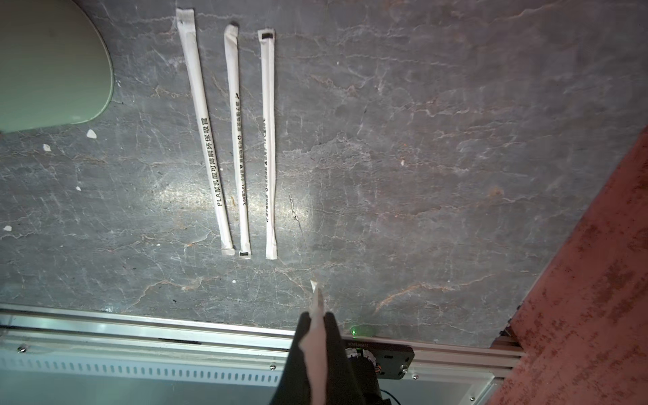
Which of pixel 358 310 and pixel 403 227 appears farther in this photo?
pixel 358 310

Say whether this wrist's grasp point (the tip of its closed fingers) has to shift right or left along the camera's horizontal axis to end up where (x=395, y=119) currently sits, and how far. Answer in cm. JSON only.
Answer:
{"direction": "right", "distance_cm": 8.0}

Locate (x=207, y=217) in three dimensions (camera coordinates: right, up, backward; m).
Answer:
(-0.134, -0.021, -0.271)

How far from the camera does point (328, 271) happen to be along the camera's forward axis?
315mm

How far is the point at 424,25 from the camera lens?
0.211 metres

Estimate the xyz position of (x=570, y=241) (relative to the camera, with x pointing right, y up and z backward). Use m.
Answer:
(0.417, -0.066, -0.377)

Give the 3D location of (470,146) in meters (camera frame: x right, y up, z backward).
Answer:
(0.172, 0.056, -0.260)

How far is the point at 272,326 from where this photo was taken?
349 millimetres

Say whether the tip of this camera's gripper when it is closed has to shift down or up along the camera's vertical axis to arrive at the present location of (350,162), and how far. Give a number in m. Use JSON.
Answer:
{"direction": "up", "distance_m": 0.089}

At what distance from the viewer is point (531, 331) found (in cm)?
41.3

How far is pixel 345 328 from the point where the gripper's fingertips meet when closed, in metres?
0.305

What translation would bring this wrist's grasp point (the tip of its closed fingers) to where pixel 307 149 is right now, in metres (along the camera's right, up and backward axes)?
(-0.014, 0.100, -0.153)

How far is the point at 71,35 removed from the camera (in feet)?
0.563

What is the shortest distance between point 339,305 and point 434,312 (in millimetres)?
157

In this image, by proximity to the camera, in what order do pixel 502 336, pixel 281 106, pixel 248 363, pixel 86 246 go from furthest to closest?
pixel 502 336 > pixel 248 363 > pixel 86 246 > pixel 281 106

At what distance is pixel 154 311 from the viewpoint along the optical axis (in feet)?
1.049

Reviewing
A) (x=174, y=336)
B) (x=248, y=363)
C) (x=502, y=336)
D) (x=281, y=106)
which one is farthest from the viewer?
(x=502, y=336)

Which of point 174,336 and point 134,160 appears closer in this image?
point 134,160

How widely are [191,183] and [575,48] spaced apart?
1.380ft

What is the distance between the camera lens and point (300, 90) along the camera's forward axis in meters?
0.225

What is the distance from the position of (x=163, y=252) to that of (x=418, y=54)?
0.356 metres

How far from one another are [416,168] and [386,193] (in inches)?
1.70

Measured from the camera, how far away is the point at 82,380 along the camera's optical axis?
35.8 centimetres

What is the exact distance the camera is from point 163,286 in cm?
30.5

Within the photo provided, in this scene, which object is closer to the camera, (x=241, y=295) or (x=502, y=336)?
(x=241, y=295)

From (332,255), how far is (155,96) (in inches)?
10.01

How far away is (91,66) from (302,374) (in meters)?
0.267
